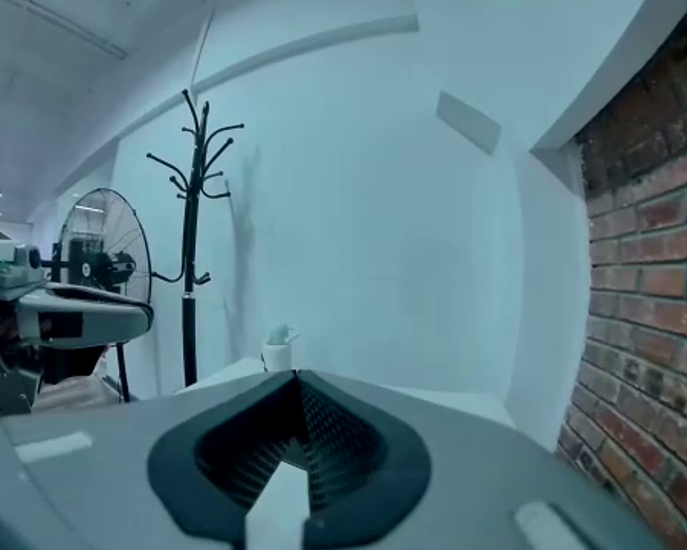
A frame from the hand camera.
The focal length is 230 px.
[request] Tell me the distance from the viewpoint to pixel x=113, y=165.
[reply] 1.161 meters
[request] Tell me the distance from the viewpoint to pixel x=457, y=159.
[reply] 0.680 meters
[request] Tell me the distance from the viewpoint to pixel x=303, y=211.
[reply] 0.801 meters
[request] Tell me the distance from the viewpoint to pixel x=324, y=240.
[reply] 0.786 meters
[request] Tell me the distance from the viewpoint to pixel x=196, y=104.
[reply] 0.930 meters
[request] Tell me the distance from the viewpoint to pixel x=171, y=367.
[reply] 0.987 meters
